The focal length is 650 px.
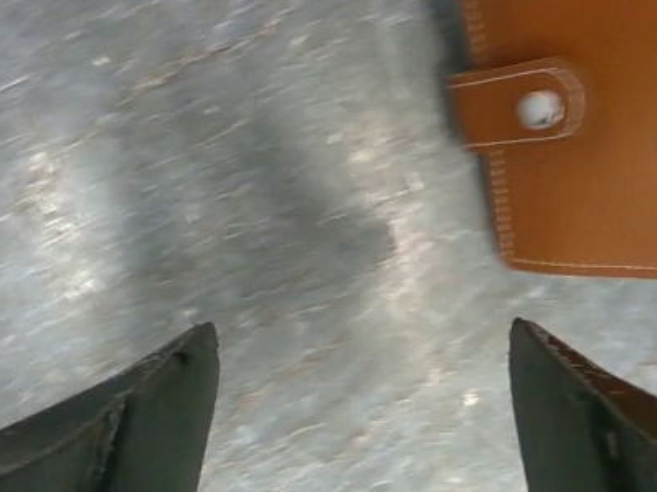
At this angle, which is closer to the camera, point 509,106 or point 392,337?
point 509,106

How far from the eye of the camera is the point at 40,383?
0.182m

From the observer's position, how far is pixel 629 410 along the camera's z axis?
9.1 centimetres

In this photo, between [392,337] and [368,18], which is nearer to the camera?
[368,18]

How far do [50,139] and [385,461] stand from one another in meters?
0.138

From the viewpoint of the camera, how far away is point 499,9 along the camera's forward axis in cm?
15.9

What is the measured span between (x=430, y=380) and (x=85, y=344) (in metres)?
0.104

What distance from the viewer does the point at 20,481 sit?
0.224 ft

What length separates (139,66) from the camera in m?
0.169

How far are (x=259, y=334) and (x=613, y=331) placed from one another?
12.0cm

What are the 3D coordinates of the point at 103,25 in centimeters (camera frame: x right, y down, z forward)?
(-5.6, -5.5, 16.5)

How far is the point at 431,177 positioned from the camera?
190 millimetres

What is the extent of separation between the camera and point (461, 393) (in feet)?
0.685

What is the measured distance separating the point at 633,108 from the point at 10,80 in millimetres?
153

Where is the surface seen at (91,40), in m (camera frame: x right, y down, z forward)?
(-0.059, -0.051, 0.166)

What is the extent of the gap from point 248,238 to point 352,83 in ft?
0.171

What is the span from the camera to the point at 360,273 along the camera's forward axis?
19.3cm

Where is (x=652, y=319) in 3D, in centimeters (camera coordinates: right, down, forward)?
(11.3, 2.6, 21.7)

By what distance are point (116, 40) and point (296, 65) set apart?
46mm

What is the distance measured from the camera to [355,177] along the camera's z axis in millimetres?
186
